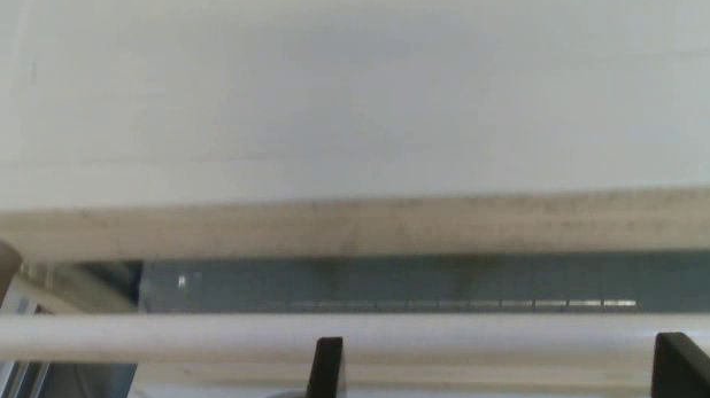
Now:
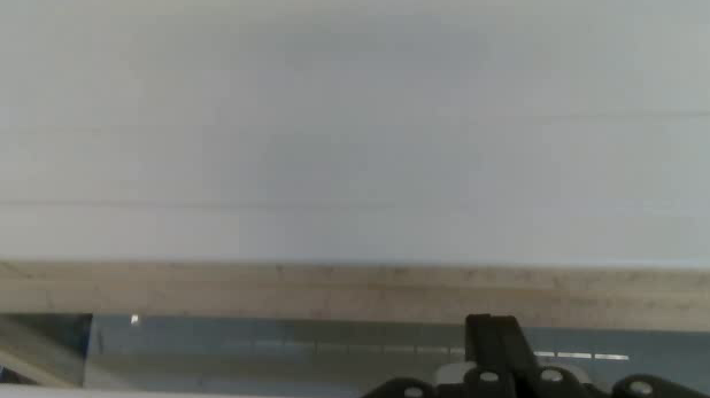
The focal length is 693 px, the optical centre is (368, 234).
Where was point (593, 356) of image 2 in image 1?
[602, 302]
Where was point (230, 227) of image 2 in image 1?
[269, 174]
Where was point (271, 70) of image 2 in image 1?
[297, 39]
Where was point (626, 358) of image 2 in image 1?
[634, 303]
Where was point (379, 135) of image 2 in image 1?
[393, 90]
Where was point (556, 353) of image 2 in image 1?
[568, 302]
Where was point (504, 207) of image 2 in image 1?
[501, 144]
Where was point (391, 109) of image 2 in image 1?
[402, 67]
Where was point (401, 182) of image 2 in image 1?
[412, 129]
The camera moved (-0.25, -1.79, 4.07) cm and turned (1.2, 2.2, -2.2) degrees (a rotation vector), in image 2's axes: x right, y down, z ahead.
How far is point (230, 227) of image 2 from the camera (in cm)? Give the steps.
In image 1: (269, 174)
Lens distortion: small
Corrected for the turn = (269, 174) rotated by (-1.2, -2.2, 2.2) degrees = (244, 184)
Disparity in y = 184 - 227 = -43 px
Pixels from centre = 184 - 234 = -50 px
Depth = (focal length × move down - pixels from centre × move ahead) / disparity = (693 × (-1.79) - (-50) × 4.07) / (-43) = (-1240.47 - (-203.5)) / (-43) = -1036.97 / (-43) = 24.1 cm
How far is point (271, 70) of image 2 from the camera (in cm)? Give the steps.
In image 1: (297, 39)
Lens distortion: small
Corrected for the turn = (297, 39) rotated by (-1.2, -2.2, 2.2) degrees = (278, 51)
Disparity in y = 51 - 70 = -19 px
Pixels from centre = 51 - 234 = -183 px
Depth = (focal length × move down - pixels from centre × move ahead) / disparity = (693 × (-1.79) - (-183) × 4.07) / (-19) = (-1240.47 - (-744.81)) / (-19) = -495.66 / (-19) = 26.1 cm
